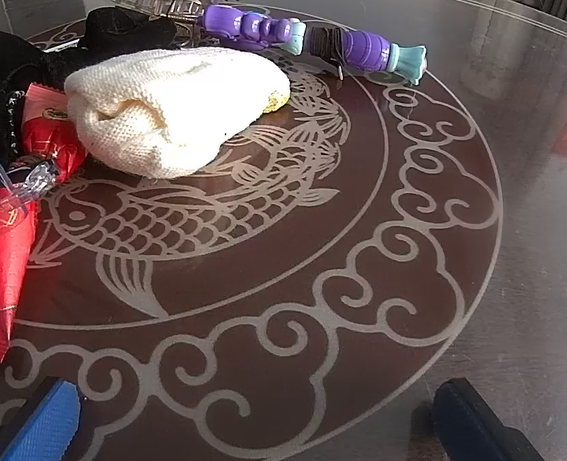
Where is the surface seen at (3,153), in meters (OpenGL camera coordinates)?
(-0.109, 0.033, -0.136)

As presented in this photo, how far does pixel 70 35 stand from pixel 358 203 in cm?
26.2

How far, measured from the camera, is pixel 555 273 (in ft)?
0.482

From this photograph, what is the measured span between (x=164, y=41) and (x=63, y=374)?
0.151 m

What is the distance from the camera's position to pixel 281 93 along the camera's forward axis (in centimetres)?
18.9

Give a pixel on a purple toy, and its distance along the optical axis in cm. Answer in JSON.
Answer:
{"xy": [314, 42], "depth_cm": 21.3}

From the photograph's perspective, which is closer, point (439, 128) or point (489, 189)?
point (489, 189)

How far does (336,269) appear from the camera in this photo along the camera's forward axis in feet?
0.468

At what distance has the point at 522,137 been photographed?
207mm

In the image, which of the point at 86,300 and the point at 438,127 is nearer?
the point at 86,300

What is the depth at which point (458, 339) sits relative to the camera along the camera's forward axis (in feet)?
0.417

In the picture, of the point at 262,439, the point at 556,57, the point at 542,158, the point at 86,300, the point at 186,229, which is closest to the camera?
the point at 262,439

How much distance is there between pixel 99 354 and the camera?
0.117 m

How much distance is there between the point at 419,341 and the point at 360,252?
0.126ft

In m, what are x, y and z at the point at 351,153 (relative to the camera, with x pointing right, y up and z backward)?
(0.030, 0.034, -0.183)

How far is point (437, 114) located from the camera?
21.1 cm

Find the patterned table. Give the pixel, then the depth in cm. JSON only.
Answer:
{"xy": [553, 271], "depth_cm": 14.8}

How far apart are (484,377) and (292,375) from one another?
0.207 feet

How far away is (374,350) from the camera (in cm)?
12.4
